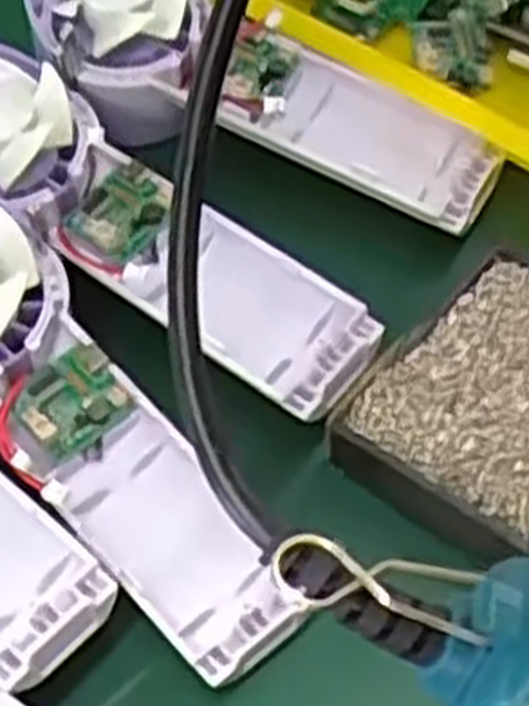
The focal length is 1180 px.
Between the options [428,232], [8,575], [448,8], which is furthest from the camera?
[448,8]

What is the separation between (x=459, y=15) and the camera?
1.447ft

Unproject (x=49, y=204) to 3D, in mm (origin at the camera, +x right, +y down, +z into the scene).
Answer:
(-70, -48, 392)

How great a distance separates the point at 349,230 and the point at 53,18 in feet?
0.402

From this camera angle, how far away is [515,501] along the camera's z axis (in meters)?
0.337

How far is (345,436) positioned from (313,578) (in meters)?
0.146

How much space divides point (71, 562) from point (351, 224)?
0.532ft

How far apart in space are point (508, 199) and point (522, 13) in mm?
75

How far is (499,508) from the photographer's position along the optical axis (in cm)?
33.6

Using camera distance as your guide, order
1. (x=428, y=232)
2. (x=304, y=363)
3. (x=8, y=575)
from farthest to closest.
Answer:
(x=428, y=232), (x=304, y=363), (x=8, y=575)

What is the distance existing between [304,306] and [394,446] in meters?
0.055

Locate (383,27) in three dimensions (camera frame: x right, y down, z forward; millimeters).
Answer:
(44, -118, 445)

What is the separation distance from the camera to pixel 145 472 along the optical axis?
354mm

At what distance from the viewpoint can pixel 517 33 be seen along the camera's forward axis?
1.426ft

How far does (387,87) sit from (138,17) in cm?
8.7

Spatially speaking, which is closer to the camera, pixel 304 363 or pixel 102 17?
pixel 304 363

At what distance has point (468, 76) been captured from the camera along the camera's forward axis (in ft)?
1.437

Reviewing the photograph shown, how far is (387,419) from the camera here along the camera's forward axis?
349 millimetres

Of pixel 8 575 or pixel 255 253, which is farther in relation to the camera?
pixel 255 253

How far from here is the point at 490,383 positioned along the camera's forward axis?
1.154 ft

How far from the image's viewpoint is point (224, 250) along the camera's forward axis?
0.381 metres

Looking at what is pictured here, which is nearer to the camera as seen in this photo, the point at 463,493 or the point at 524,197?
the point at 463,493

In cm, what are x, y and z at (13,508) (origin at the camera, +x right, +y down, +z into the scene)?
(-7.0, 4.3, 32.7)
